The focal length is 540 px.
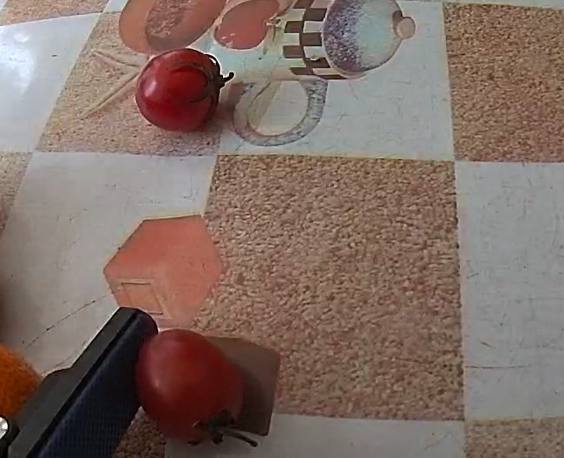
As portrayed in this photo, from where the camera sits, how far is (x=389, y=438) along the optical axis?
0.344 ft

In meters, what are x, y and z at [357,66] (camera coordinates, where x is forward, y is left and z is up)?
(0.155, -0.022, 0.048)

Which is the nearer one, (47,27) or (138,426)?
(138,426)

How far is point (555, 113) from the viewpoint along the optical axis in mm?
135

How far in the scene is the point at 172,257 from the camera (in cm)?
13.3

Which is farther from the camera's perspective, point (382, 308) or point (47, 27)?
point (47, 27)

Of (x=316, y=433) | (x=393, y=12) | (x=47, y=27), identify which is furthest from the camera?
(x=47, y=27)

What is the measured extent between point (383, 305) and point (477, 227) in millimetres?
30

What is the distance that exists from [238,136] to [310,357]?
65mm

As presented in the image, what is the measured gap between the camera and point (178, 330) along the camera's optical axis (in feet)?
0.359

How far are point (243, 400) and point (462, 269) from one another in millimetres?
58

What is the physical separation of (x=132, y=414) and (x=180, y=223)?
0.052 metres

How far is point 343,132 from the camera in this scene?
5.65 inches

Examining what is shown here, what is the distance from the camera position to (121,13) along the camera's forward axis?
18.7 cm

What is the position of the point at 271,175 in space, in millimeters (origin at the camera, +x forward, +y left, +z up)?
(140, 3, 14)

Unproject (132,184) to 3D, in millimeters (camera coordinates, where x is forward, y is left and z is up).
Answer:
(146, 42, 11)

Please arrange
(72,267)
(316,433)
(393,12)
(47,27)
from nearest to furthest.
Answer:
(316,433) → (72,267) → (393,12) → (47,27)

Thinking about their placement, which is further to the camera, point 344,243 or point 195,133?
point 195,133

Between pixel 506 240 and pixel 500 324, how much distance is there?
2.2 centimetres

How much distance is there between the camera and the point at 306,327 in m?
0.119

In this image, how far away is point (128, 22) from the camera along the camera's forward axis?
18.3 centimetres

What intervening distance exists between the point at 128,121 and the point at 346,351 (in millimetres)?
95

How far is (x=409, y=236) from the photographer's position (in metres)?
0.126
